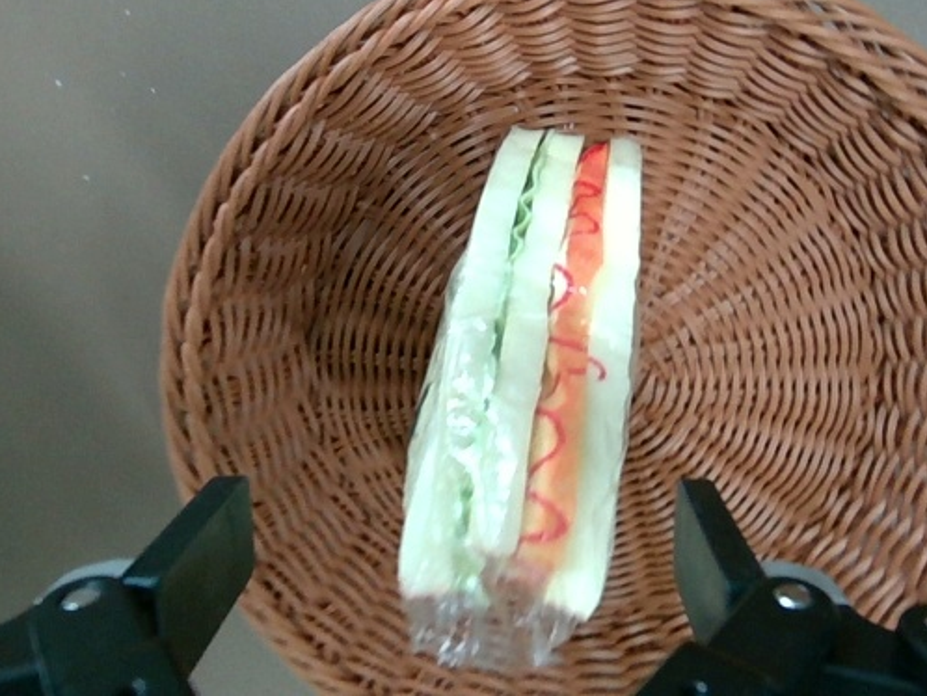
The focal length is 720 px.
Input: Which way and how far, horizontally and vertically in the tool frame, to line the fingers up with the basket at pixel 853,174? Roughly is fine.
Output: Move the gripper 13cm to the right and 7cm up.
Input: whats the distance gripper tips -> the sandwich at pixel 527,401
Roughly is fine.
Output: roughly 3cm
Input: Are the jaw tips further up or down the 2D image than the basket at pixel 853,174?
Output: In the 2D image, the jaw tips appear further down.
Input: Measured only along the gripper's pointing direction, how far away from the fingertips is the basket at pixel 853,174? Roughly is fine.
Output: That'd be 10cm.
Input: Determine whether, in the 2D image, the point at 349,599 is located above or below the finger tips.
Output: The point at 349,599 appears below the finger tips in the 2D image.
